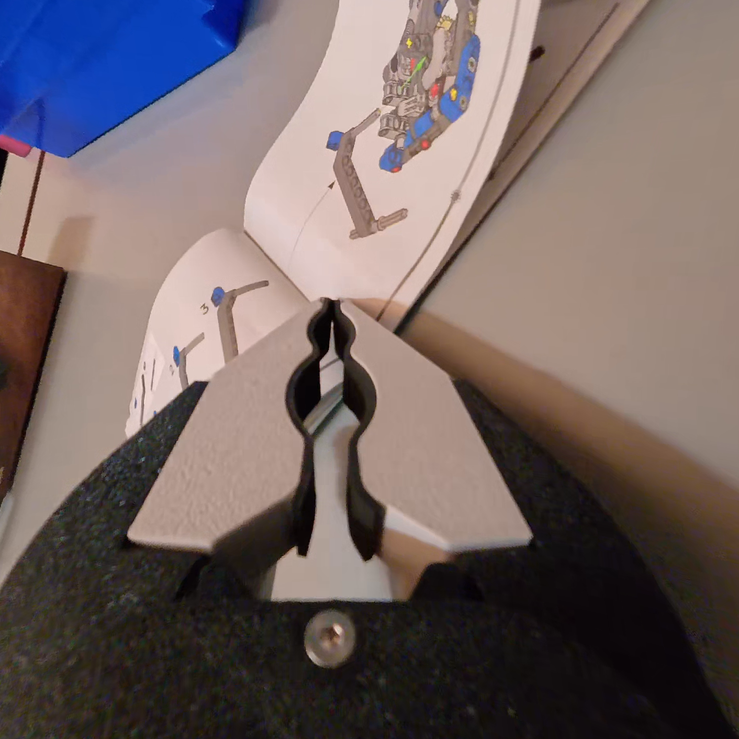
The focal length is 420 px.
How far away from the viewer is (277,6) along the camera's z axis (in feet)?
0.69

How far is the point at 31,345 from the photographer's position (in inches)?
12.24

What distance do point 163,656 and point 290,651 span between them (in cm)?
1.4

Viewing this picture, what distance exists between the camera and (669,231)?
0.10 meters

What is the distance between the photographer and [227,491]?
7.1 cm

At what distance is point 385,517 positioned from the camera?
2.78 inches

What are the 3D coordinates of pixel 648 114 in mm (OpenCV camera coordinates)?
(70, -65, 110)

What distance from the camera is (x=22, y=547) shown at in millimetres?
291

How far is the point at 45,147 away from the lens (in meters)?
0.35

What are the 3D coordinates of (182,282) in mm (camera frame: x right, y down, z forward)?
(-85, -39, 180)

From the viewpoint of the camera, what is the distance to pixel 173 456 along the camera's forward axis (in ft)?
0.25

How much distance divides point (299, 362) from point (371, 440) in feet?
0.10

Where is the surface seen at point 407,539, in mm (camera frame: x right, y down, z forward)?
(5, 27, 70)

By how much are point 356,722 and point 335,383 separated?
10.2 cm

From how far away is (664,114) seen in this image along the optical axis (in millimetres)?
108

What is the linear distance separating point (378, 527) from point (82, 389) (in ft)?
0.93

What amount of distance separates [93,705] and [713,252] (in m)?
0.13

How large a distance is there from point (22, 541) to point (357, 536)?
0.34 meters
